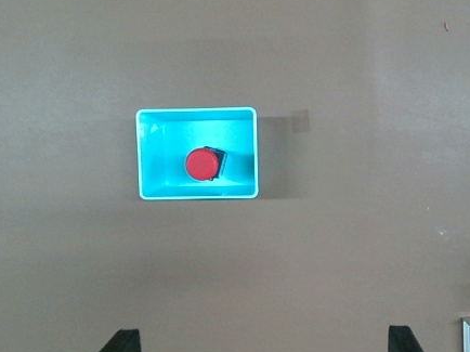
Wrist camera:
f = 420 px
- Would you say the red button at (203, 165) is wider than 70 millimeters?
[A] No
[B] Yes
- A
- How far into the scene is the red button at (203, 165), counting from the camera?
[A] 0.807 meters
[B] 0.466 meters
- B
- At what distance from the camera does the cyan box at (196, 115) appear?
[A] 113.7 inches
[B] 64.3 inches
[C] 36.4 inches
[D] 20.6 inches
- D
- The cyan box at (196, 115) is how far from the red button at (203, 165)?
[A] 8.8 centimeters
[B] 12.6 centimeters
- A
